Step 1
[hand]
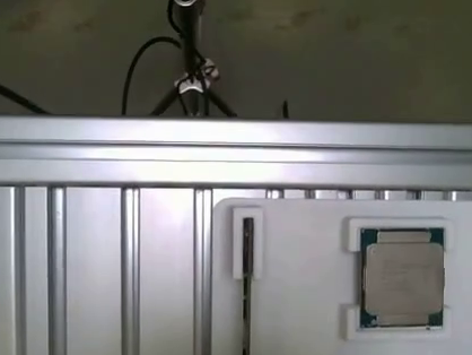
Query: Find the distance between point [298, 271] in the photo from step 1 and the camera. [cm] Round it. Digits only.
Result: 23
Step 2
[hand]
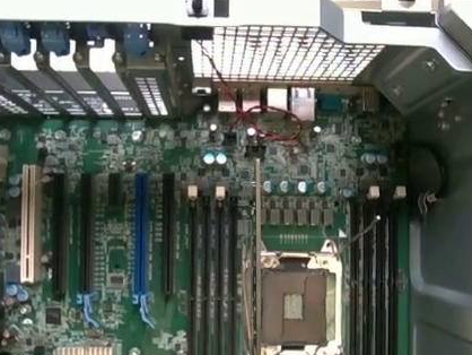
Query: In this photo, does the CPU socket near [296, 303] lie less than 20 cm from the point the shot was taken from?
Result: No.
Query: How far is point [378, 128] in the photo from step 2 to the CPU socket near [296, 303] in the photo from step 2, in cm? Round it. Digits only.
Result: 15
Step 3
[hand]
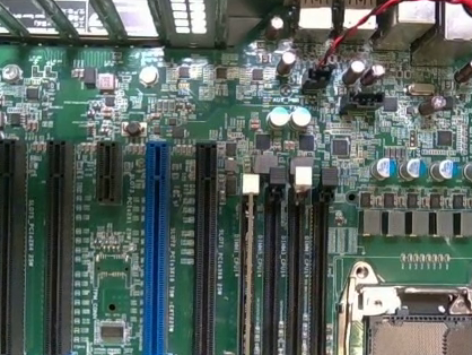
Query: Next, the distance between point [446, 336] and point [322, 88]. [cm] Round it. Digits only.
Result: 12
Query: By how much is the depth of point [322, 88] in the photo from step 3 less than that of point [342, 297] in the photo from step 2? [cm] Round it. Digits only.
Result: 14
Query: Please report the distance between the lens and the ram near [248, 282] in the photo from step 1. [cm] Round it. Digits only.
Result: 22
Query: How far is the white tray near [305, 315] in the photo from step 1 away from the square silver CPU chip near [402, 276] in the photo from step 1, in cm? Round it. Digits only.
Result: 5
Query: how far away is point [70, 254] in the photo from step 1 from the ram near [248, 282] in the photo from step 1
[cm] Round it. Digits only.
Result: 10
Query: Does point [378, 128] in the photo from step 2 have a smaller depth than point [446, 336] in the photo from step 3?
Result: No.
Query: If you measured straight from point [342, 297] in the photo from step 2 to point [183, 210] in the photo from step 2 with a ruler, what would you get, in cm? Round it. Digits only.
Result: 14
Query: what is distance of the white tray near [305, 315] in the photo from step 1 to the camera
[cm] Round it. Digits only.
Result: 23
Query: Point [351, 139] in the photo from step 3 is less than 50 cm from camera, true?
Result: Yes.
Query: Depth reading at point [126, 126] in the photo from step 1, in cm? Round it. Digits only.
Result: 24
